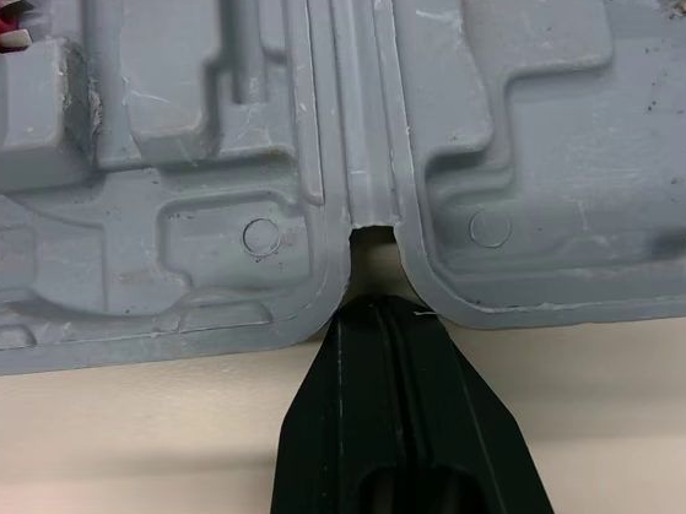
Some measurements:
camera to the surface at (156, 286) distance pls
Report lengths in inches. It's 4 inches away.
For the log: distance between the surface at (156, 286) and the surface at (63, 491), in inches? About 2 inches apart.
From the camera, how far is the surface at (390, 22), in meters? Roughly 0.09 meters.
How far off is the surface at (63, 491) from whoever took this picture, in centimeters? Estimated at 10 centimeters.
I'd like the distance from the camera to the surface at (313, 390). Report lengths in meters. I'd estimate 0.07 meters.
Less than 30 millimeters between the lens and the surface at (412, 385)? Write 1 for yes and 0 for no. 0
